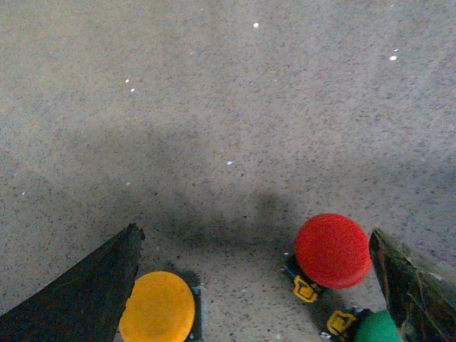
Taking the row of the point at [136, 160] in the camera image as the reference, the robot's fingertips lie below it.
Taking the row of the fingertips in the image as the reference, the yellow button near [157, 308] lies below it.
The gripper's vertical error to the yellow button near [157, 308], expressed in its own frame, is 2.1 in down.
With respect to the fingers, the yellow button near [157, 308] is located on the left.
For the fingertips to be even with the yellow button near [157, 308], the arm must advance 0.3 in.
